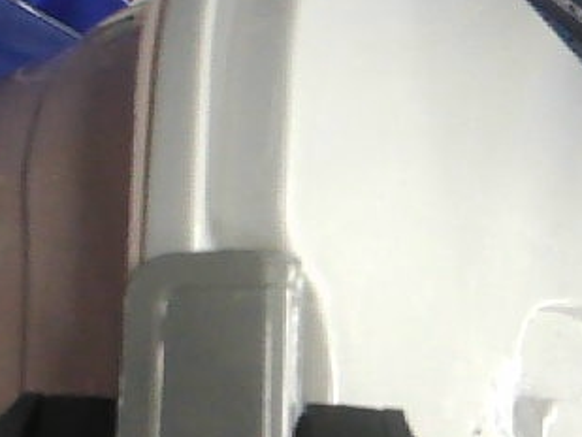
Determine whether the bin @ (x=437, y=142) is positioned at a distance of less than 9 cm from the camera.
no
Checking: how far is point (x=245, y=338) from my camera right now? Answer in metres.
The camera is 0.110 m from point (x=245, y=338).
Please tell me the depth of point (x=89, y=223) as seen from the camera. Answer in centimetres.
About 14.9 cm from the camera.
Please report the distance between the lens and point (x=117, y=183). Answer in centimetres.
14.6 cm, roughly.
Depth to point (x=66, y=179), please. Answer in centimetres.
The camera is 15.3 cm from point (x=66, y=179).
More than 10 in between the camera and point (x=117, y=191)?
no
